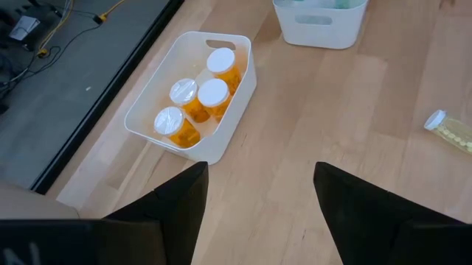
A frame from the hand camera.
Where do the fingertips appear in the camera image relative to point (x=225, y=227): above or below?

above

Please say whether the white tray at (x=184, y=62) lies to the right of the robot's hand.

no

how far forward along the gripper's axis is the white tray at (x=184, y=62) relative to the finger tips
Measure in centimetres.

35.2 centimetres

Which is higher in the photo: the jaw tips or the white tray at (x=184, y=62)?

the white tray at (x=184, y=62)

